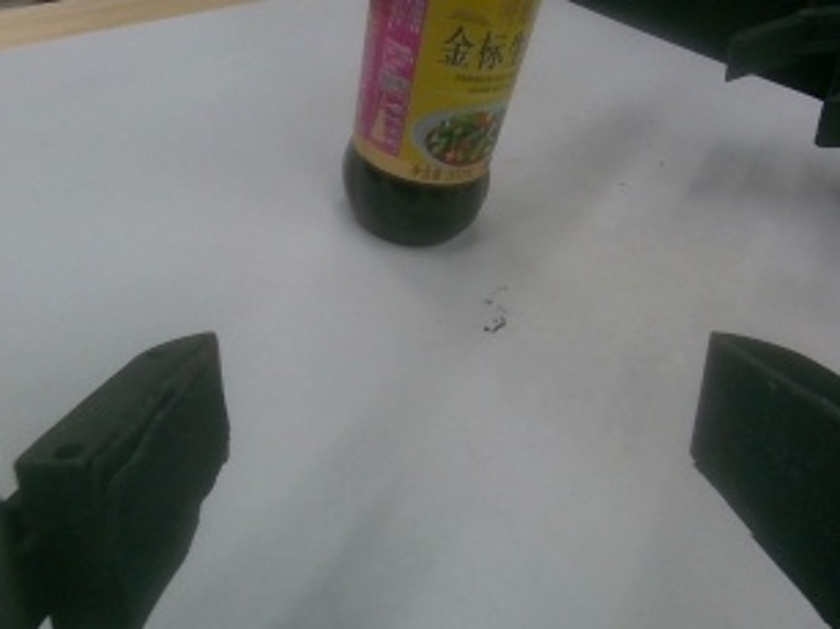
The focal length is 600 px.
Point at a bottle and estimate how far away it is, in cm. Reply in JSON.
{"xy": [444, 50], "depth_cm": 20.1}
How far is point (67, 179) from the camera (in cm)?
25.7
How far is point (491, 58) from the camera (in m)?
0.207
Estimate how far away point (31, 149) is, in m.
0.267
